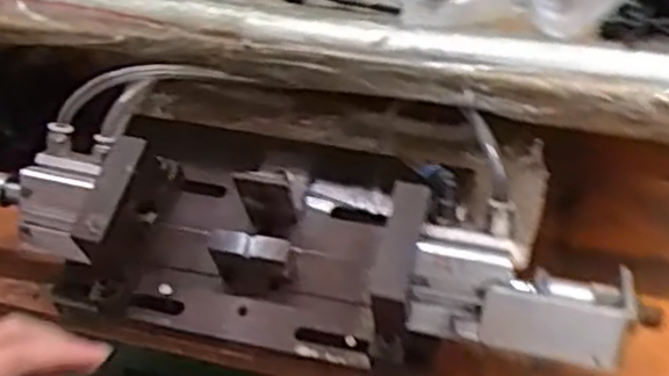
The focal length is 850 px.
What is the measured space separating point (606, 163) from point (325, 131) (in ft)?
0.686

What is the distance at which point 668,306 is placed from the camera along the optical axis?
0.549m

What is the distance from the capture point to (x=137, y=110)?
62.5cm

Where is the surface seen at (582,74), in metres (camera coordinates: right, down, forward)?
(0.146, -0.067, 0.492)

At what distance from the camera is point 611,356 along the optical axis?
17.92 inches

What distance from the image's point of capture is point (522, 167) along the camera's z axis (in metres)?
0.577

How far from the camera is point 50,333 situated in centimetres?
44.5

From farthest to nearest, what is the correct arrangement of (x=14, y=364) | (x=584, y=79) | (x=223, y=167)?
(x=223, y=167) > (x=584, y=79) > (x=14, y=364)

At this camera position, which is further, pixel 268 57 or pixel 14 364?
pixel 268 57

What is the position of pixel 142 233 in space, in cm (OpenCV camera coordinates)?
(-12.2, 2.9, 54.3)

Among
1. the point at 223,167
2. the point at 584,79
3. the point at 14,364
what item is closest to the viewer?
the point at 14,364

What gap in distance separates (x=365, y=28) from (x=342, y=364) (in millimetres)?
205

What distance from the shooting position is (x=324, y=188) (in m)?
0.566

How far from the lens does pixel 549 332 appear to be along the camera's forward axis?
1.507 feet

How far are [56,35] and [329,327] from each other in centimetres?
26.0

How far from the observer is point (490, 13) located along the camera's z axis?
0.509 m

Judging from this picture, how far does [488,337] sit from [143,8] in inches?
11.63

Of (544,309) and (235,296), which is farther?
(235,296)

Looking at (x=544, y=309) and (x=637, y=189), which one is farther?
(x=637, y=189)

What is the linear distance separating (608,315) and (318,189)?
0.677ft

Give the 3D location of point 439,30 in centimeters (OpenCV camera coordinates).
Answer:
(6.5, -9.7, 51.8)

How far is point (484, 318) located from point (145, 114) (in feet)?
0.975

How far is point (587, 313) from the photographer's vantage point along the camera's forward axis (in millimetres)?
449
